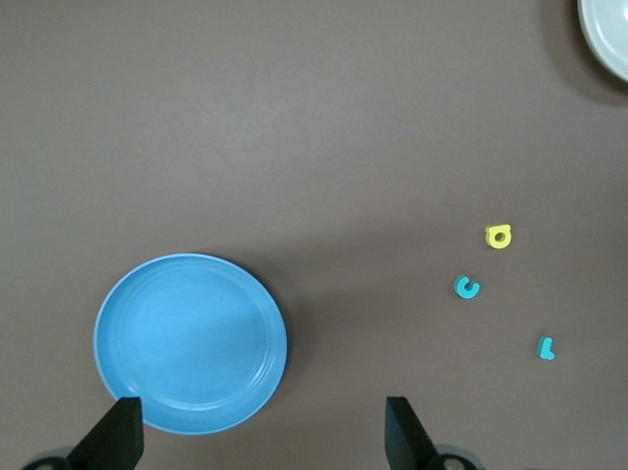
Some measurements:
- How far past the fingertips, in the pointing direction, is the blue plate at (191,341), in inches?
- Roughly 10.8 inches
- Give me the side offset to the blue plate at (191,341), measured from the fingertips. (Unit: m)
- Left 0.097 metres
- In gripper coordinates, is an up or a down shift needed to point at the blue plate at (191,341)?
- Down
